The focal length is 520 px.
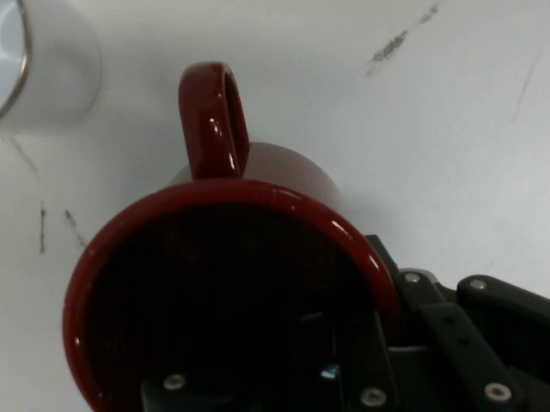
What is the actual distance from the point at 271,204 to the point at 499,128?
0.183 metres

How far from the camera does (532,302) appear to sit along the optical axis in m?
0.137

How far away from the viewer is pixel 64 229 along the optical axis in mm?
302

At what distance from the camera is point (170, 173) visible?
0.290 m

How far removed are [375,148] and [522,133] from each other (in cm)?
7.3

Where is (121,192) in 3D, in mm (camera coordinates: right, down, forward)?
(-87, -7, 295)

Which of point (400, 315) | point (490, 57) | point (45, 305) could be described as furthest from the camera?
point (45, 305)

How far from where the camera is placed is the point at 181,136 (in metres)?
0.286

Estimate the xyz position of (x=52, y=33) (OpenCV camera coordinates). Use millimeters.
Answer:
(-98, -76, 232)

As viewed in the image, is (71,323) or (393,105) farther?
(393,105)

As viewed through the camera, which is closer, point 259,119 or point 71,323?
point 71,323

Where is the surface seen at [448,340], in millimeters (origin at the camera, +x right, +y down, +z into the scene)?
(36, 29, 111)

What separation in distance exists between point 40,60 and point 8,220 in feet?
0.407

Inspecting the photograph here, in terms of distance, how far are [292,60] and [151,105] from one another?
0.080m

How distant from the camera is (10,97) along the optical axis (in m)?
0.216

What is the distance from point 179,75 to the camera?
0.281 metres

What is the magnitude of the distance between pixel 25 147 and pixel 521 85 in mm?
267

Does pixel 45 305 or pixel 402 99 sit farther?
pixel 45 305

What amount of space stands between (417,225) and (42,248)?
21.4 cm

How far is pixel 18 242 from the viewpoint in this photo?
306 mm

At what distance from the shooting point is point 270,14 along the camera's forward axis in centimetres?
27.0

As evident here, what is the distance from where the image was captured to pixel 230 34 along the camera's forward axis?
0.898 feet

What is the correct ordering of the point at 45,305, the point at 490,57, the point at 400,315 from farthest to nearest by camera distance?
the point at 45,305 → the point at 490,57 → the point at 400,315
